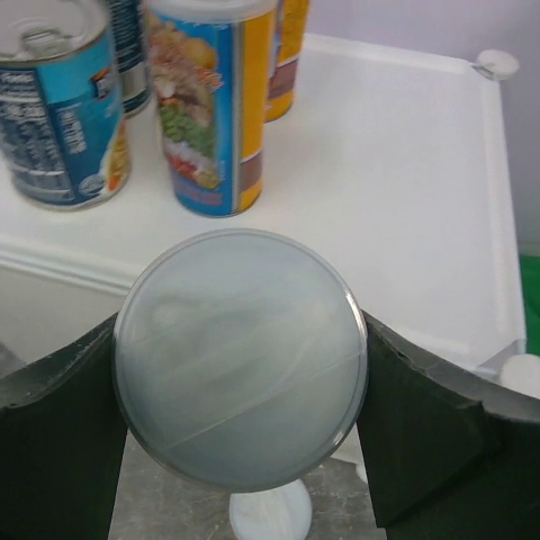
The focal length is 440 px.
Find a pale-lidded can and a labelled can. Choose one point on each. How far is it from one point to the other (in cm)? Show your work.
Pale-lidded can: at (208, 53), depth ≈ 20.6 cm
Labelled can: at (34, 59), depth ≈ 21.0 cm
Difference across the image ≈ 8.5 cm
Depth difference = 21.0 - 20.6 = 0.4 cm
Distance = sqrt(difference across the image^2 + depth difference^2) = sqrt(8.5^2 + 0.4^2) = 8.5 cm
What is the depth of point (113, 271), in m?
0.267
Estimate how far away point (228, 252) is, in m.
0.124
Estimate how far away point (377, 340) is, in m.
0.113
